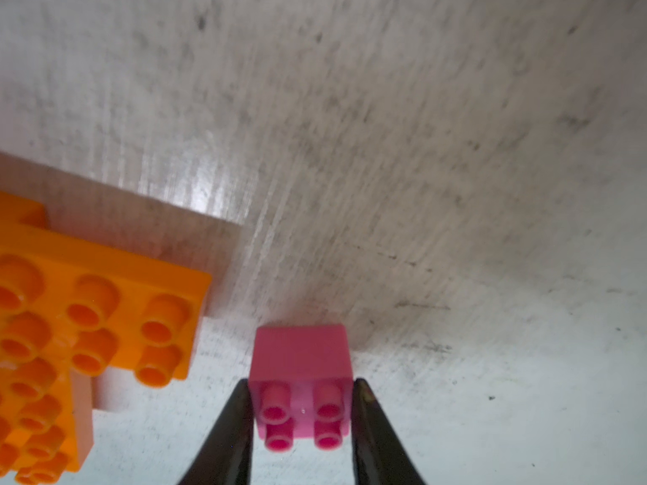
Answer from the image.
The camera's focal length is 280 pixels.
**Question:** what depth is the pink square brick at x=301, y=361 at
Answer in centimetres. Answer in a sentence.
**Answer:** Its depth is about 9.0 cm.

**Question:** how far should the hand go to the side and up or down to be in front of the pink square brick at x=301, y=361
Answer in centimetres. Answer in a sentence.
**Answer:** Go 0.1 cm to the left and 1.5 cm up.

